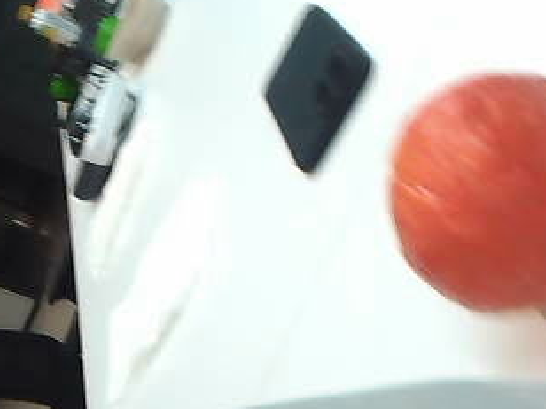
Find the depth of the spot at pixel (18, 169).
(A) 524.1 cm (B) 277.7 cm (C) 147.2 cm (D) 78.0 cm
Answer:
A
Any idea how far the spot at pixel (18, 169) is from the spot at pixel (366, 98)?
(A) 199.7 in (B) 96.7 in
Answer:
A
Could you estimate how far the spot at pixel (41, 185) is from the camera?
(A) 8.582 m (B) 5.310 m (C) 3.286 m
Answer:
B
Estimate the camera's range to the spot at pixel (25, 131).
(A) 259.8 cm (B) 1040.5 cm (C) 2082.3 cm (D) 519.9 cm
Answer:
D
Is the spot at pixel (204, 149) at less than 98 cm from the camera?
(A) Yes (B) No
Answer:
A
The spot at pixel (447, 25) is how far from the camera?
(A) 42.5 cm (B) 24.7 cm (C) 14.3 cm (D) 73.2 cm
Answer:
A
